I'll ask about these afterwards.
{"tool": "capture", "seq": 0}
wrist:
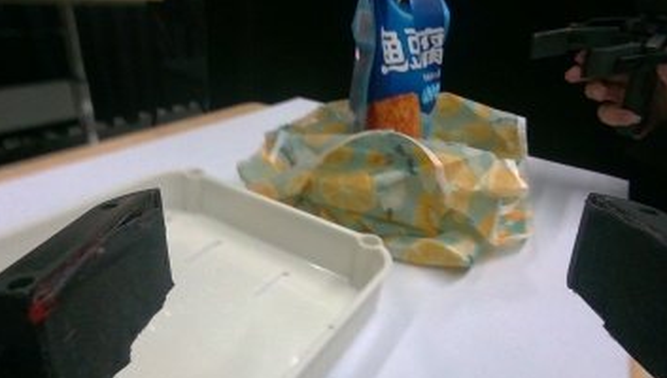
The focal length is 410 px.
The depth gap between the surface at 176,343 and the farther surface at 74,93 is 1.40 m.
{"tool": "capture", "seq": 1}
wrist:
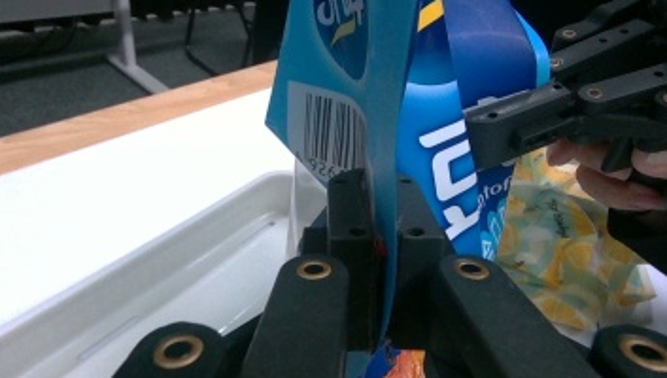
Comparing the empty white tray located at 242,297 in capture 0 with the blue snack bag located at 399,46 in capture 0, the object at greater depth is the blue snack bag.
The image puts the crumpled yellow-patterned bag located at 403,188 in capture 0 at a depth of 0.30 m.
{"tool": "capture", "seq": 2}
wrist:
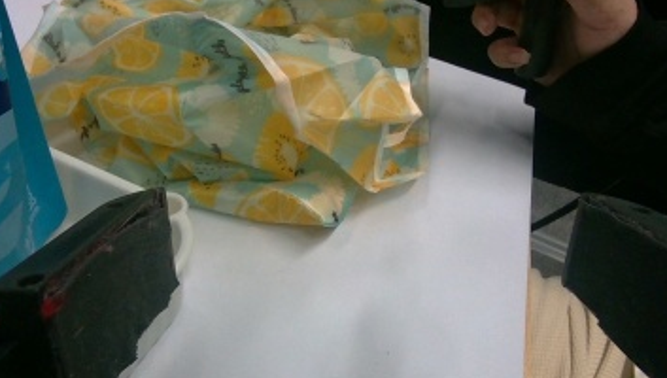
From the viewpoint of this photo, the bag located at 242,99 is 0.18 m away.
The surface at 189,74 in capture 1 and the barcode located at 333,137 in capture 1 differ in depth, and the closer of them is the barcode located at 333,137 in capture 1.
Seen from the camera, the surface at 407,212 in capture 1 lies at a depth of 0.09 m.
